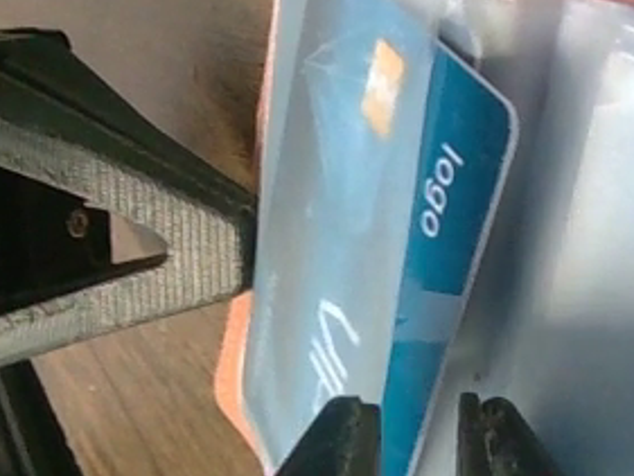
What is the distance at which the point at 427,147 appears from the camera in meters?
0.10

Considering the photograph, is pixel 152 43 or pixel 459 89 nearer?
pixel 459 89

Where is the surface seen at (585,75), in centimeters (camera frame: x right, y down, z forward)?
(2.7, -1.6, 8.6)

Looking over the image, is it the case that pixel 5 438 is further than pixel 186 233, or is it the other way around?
pixel 5 438

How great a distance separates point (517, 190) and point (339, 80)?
3.7cm

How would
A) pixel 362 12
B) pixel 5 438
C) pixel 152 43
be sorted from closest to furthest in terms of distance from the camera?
pixel 362 12, pixel 152 43, pixel 5 438

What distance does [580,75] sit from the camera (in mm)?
87

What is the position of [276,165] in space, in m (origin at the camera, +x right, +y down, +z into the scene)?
(-0.006, -0.012, 0.146)

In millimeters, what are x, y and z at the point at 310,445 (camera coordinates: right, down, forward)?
(0, 19, 83)

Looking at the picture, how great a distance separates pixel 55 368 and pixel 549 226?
288 mm

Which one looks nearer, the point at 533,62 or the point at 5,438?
the point at 533,62

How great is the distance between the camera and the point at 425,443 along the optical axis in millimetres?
110

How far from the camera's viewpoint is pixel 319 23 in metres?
0.13

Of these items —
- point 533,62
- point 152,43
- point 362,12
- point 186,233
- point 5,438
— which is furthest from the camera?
point 5,438

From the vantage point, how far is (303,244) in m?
0.14

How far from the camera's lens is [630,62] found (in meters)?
0.08

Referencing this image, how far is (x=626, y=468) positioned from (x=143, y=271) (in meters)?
0.10

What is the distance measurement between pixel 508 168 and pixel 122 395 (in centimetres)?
19.9

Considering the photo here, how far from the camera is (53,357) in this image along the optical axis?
0.35 meters

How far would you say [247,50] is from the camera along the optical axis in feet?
0.60

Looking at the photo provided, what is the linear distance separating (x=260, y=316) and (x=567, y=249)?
7.5cm

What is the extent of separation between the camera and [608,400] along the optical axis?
0.284ft
